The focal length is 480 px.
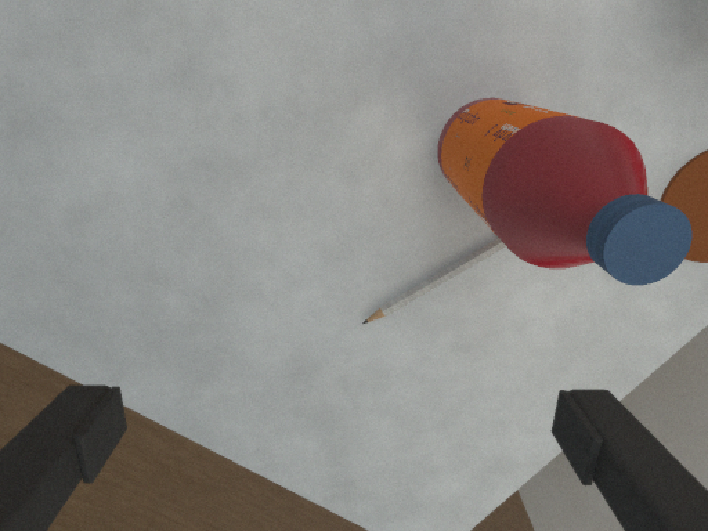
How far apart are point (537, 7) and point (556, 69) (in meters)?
0.04

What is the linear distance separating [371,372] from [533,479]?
53.2cm

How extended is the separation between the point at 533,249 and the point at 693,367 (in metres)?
0.62

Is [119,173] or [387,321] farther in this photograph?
[387,321]

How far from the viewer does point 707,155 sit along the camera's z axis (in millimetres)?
353

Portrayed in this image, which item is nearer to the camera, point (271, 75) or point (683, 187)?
point (271, 75)

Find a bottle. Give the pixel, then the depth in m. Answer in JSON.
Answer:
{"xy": [562, 190], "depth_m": 0.193}

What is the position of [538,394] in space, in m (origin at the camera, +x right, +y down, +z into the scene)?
(0.168, 0.117, 0.439)

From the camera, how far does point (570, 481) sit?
2.415ft

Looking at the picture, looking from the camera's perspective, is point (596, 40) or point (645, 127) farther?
point (645, 127)

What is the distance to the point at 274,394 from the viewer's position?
16.97 inches

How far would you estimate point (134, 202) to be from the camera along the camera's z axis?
360 mm

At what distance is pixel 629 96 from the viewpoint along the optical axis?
339 mm

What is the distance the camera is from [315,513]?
1754mm

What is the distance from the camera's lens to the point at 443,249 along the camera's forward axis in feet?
1.25

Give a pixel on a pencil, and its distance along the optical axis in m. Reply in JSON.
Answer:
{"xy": [437, 280], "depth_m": 0.381}

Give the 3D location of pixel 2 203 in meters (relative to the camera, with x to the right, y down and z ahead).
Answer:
(-0.260, -0.045, 0.357)

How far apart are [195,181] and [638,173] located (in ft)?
0.93

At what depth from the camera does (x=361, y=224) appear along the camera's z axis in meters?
0.37
